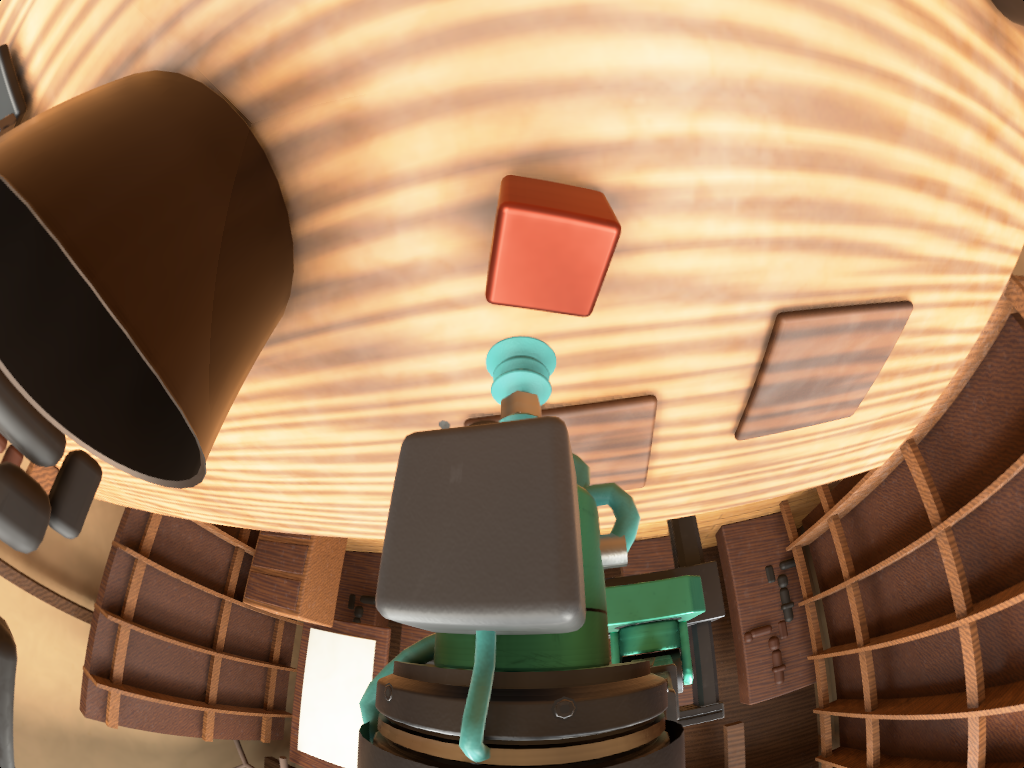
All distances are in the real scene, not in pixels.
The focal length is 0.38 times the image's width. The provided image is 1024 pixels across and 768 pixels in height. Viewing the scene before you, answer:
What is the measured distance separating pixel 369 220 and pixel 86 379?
1.004ft

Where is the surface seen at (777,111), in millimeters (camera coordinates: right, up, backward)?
(152, 156, -144)

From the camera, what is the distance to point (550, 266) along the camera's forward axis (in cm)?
18.3

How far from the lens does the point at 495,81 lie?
15.2 cm

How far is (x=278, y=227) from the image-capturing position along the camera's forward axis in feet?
0.624

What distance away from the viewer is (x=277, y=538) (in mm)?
2663

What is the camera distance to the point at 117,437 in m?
0.201

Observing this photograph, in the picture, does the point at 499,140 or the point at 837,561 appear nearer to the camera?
the point at 499,140

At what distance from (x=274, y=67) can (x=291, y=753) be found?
4.204 m

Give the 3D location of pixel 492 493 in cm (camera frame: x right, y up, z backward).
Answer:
(-0.3, -1.7, -5.9)

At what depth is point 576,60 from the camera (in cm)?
14.2

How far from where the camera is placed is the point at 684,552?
0.990 m

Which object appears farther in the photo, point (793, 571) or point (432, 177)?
point (793, 571)

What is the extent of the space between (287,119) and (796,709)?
16.424ft

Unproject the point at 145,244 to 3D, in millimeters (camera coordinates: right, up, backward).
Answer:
(-146, 56, -97)

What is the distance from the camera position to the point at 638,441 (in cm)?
36.9

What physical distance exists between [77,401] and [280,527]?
23.29 inches

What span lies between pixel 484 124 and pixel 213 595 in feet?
11.975

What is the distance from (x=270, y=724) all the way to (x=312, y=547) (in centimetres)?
200.5

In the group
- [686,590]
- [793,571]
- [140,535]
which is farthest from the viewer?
[793,571]

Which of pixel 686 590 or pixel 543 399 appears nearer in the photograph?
pixel 543 399

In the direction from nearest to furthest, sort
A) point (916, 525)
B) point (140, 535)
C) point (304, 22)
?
point (304, 22)
point (916, 525)
point (140, 535)

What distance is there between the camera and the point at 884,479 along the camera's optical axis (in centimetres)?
159.5
